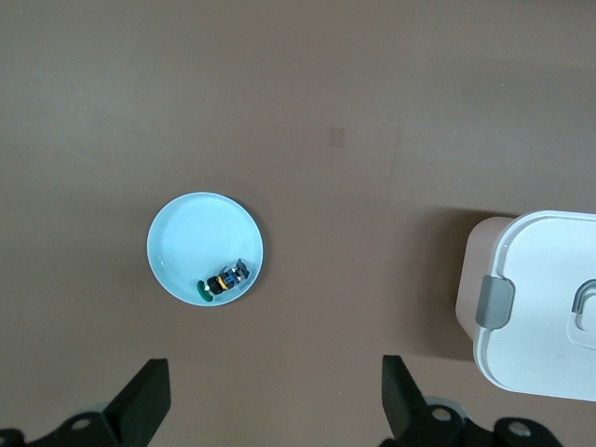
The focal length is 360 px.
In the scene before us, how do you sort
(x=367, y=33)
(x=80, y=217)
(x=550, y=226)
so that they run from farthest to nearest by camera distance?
(x=80, y=217) > (x=367, y=33) > (x=550, y=226)

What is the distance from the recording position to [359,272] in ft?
1.94

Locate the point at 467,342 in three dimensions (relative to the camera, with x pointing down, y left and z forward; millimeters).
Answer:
(194, -281, 607)

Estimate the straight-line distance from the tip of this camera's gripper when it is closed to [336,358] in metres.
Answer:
0.48

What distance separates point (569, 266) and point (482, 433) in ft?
1.37

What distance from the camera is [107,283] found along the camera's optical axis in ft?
1.97

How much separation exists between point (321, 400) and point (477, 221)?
40.2 centimetres

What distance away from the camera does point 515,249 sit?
420 mm

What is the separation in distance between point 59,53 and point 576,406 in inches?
40.41

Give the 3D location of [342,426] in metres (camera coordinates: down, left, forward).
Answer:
(0.351, -0.073, 0.634)

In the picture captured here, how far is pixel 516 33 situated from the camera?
0.53 meters

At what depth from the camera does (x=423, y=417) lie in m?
0.10

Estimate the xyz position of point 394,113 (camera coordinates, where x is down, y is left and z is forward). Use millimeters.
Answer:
(-175, -143, 552)

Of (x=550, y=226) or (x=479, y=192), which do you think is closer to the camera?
(x=550, y=226)

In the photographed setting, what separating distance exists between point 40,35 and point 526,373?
83.0 centimetres

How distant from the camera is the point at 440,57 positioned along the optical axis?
538 mm

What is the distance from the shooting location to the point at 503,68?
54.0 cm

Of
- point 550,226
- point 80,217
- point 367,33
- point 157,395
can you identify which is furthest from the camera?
point 80,217

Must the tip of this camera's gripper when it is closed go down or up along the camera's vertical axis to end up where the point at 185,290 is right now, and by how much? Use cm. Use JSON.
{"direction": "down", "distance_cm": 4.1}

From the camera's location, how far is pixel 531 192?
567mm

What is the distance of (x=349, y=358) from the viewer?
2.016ft

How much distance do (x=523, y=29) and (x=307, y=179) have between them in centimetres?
38.9

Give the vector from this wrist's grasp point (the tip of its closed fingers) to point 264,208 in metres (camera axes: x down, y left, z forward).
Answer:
(-0.093, 0.047, 0.413)

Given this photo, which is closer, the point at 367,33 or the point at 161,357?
the point at 367,33

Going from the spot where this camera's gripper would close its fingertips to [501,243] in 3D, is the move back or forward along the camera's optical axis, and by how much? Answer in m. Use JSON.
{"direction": "forward", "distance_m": 0.259}

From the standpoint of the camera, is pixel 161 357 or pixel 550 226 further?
pixel 161 357

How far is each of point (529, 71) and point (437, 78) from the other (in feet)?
0.46
